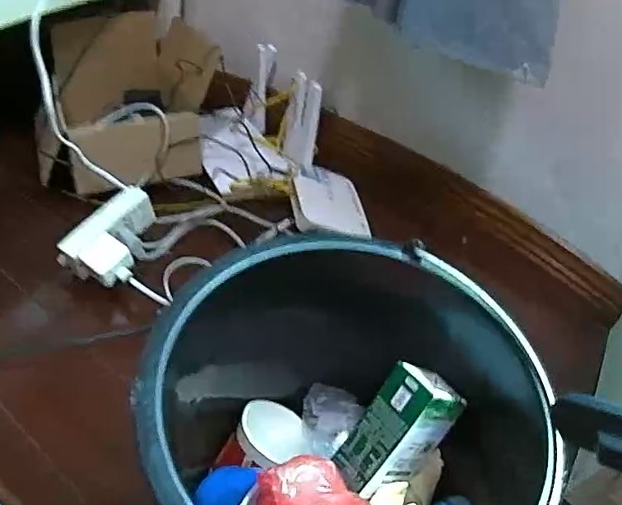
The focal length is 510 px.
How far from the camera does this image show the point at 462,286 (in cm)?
32.9

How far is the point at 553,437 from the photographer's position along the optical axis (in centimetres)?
25.4

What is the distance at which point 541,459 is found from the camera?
25.3cm

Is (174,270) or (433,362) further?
(174,270)

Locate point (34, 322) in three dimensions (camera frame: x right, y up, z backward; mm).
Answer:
(-325, -75, -530)

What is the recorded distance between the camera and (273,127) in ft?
3.001

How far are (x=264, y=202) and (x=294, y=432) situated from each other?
42.2 cm

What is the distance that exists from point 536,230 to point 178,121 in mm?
576

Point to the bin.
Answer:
(345, 429)

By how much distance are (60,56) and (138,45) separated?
144mm

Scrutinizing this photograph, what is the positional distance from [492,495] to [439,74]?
0.633 metres

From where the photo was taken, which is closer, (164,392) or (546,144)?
(164,392)

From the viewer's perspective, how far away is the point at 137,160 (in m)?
0.703

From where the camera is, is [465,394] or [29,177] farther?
[29,177]

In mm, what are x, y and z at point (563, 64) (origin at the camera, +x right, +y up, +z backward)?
(366, 281, -623)

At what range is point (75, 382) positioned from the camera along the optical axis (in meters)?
0.485

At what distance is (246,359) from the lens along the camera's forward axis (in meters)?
0.374

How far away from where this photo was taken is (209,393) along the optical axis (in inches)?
14.13
